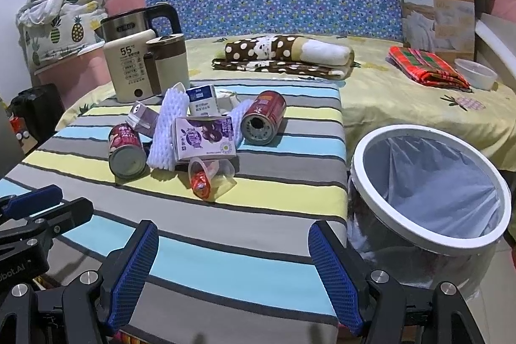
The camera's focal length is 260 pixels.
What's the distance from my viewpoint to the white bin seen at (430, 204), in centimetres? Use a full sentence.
Seen from the camera, the white bin seen at (430, 204) lies at a depth of 33.3 cm.
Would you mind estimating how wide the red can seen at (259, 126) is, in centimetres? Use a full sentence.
Measured across, the red can seen at (259, 126) comes to 4.7 cm.
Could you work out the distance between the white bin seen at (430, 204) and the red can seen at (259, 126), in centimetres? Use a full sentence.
The distance from the white bin seen at (430, 204) to the red can seen at (259, 126) is 31.8 cm.
